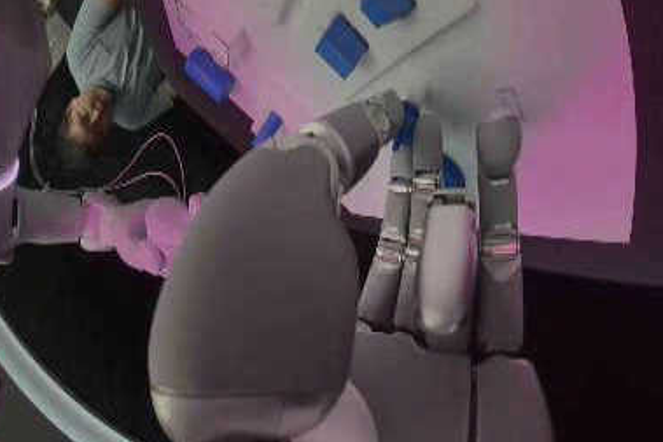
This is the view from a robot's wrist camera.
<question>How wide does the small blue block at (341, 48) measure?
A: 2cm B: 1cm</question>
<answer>A</answer>
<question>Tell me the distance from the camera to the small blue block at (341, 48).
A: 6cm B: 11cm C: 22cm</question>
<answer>B</answer>
